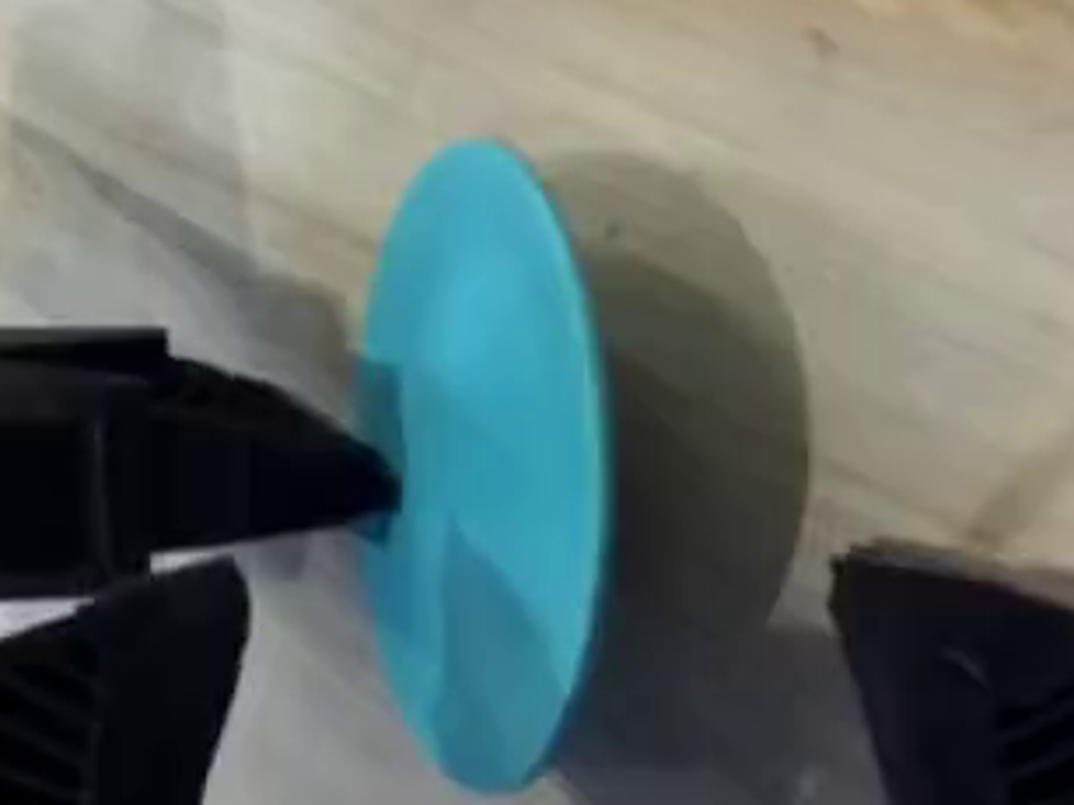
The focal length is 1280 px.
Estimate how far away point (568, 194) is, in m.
0.249
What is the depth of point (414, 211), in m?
0.249
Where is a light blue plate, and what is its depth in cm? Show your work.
Position in the image: (481, 376)
Edge pixels: (479, 144), (493, 788)
Size in pixels = sqrt((493 - 479)^2 + (788 - 144)^2) = 644 px
True size: about 11.1 cm
Depth = focal length * true size / size in pixels = 1280 * 11.1 / 644 = 22.1 cm
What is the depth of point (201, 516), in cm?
23.5
